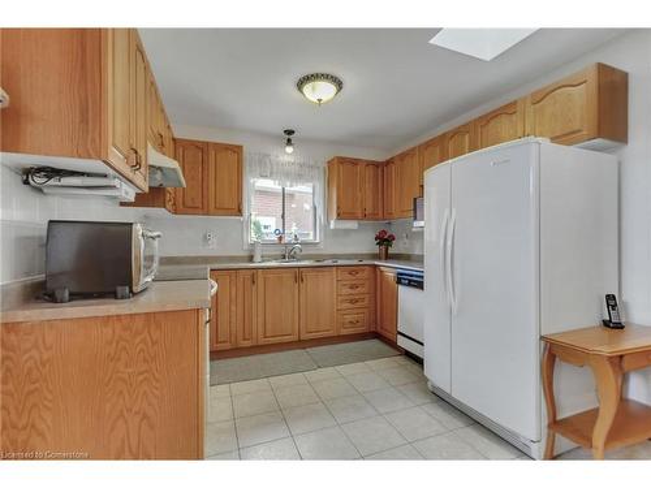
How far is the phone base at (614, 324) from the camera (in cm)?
168.3
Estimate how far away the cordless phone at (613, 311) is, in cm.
170.4
